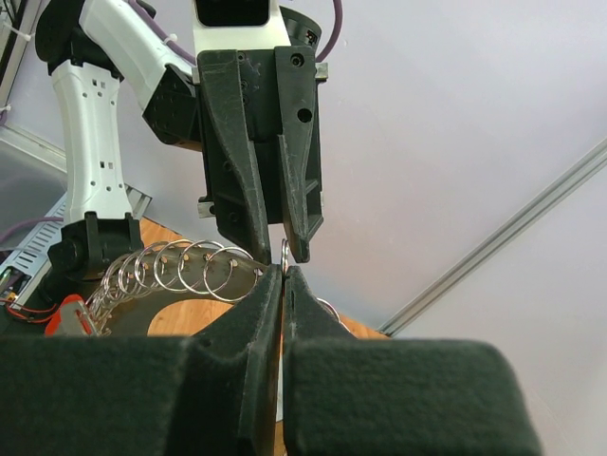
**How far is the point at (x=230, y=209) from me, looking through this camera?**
Around 21.2 centimetres.

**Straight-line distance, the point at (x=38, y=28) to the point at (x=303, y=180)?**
Around 46.9 centimetres.

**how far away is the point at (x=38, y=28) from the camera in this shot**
Around 44.2 centimetres.

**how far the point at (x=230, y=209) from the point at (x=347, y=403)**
Around 18.8 centimetres.

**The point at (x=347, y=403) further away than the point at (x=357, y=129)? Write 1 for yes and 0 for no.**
0

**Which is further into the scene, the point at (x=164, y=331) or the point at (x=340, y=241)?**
The point at (x=340, y=241).

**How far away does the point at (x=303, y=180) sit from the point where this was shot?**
Around 17.5 centimetres.

